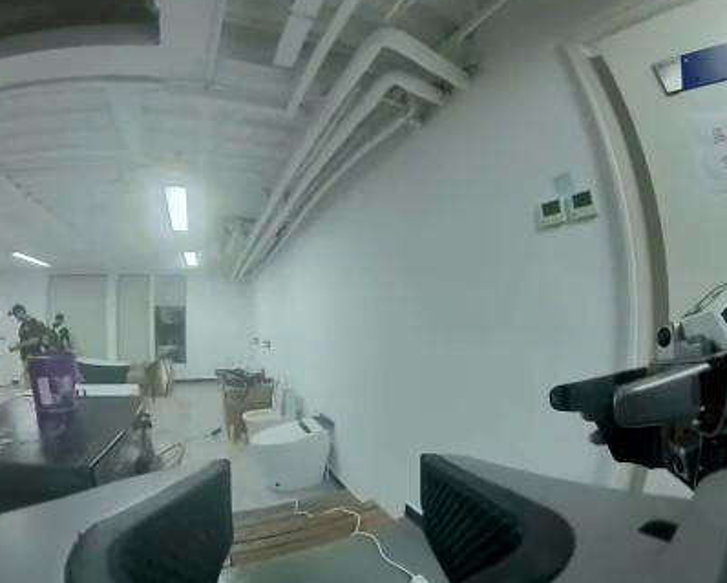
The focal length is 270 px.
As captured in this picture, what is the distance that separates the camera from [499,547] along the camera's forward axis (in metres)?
0.045

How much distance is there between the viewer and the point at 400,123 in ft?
4.630

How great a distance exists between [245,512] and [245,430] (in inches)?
57.09

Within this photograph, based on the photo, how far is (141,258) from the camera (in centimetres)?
391.2

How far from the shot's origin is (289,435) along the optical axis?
1955 mm

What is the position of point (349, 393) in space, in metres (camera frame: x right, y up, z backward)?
(-0.091, -0.750, -1.929)

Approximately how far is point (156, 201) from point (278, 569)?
315.8 centimetres

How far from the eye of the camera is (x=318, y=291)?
2.481 m

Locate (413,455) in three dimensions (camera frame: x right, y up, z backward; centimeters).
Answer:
(28.8, -86.3, -131.1)

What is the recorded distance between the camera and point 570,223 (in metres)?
0.804

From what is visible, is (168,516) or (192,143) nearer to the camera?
(168,516)

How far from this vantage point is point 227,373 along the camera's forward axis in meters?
2.972

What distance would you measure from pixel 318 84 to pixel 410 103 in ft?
1.644

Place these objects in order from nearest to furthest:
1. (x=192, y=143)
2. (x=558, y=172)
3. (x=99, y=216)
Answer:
(x=558, y=172) → (x=192, y=143) → (x=99, y=216)

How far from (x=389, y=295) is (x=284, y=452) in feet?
4.685

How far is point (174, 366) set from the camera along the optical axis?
13.445 ft

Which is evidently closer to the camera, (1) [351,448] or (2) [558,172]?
(2) [558,172]

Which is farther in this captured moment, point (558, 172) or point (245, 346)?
point (245, 346)

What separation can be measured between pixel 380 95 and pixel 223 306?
4452 mm

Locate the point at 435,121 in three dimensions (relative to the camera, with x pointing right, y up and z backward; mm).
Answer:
(386, 882, -1345)

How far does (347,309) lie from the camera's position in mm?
2017

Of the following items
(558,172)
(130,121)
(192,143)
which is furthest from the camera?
(192,143)

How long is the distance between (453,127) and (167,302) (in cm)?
500.4
